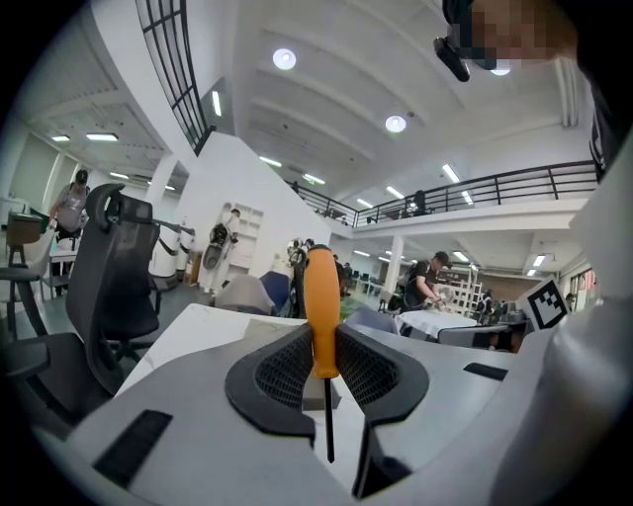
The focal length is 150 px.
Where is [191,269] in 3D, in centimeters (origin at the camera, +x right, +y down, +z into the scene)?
(-239.0, 32.1, 226.3)

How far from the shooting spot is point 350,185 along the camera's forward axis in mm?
7202

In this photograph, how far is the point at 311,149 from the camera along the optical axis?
5.75m

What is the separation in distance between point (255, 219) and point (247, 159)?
5.229ft

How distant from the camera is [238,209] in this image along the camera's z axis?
118.49 inches

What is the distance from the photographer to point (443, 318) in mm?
1345

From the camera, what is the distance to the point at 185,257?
230.3 cm

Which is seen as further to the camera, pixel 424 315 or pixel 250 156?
pixel 250 156

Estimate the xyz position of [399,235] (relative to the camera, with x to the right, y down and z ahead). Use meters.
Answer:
(2.312, -0.481, 4.057)

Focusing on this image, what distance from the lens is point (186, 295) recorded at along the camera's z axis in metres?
1.84

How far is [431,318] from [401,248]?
3.07 m

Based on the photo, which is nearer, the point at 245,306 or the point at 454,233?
the point at 245,306

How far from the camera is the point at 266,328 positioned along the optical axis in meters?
0.46

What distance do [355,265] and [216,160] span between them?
6434mm

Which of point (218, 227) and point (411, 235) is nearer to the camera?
point (218, 227)

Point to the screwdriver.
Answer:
[320, 295]

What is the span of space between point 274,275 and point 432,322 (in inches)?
69.49

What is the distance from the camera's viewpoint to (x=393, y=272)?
12.608 ft
